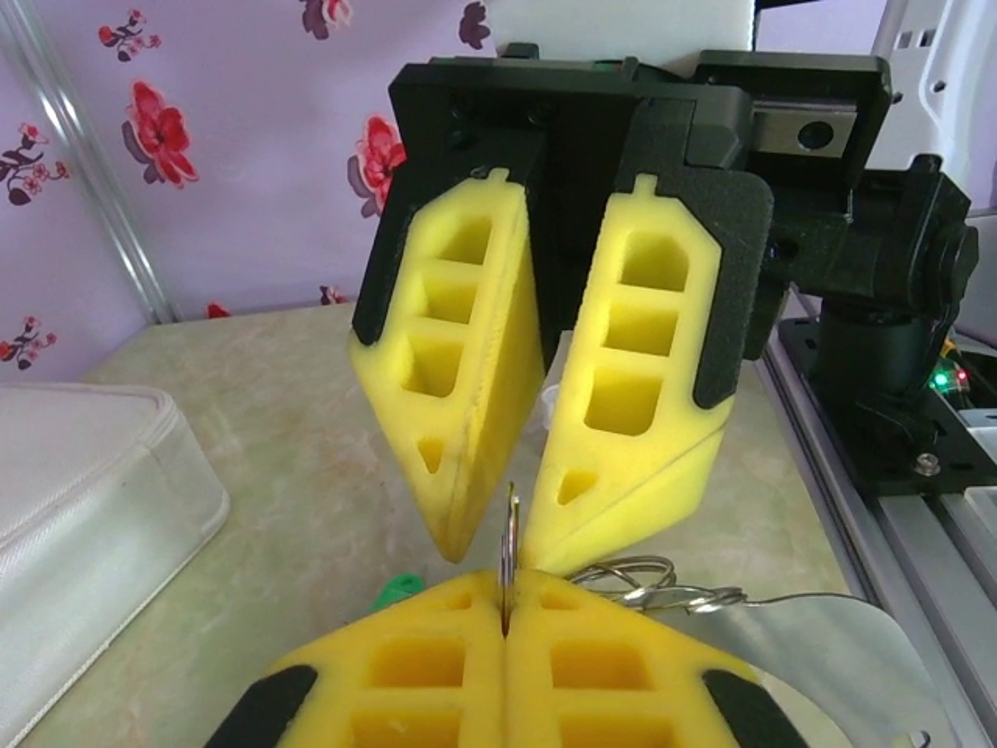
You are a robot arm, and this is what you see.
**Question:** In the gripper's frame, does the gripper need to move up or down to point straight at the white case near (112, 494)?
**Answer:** down

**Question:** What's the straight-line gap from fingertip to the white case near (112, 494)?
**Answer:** ~32.8 cm

